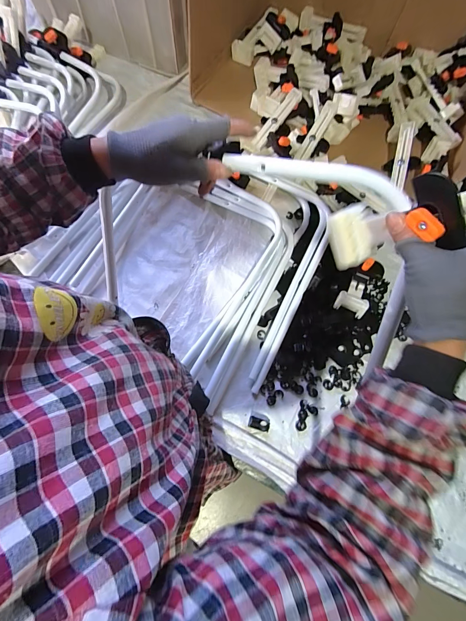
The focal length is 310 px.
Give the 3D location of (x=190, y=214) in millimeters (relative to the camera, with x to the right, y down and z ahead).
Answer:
(-103, -233, 742)

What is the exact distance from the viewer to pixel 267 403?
609mm

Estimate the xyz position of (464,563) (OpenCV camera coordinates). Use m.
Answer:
(0.415, 0.454, 0.547)

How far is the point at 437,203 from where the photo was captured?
10.01 inches

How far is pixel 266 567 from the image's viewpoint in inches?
7.49

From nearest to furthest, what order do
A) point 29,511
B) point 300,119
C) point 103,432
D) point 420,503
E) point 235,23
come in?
point 29,511, point 103,432, point 420,503, point 300,119, point 235,23

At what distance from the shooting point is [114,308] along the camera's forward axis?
272 mm

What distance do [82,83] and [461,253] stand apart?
989 millimetres

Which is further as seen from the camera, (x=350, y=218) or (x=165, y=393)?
(x=350, y=218)

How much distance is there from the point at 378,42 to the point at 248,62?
0.426 meters

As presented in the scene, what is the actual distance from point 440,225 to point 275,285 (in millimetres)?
435

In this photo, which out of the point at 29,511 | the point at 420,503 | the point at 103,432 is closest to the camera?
the point at 29,511

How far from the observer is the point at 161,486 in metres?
0.195

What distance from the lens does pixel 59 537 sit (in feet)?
0.403

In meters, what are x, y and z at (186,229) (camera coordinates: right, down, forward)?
(-0.111, -0.193, 0.727)

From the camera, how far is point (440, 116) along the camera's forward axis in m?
0.808

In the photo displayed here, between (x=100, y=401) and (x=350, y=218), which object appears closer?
(x=100, y=401)

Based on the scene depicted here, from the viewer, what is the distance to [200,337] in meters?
0.640

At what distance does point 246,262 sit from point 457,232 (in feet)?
1.598

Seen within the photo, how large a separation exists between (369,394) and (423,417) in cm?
4.5

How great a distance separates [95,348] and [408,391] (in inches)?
9.38

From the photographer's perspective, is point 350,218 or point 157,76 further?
point 157,76

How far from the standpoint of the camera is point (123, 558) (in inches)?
5.53
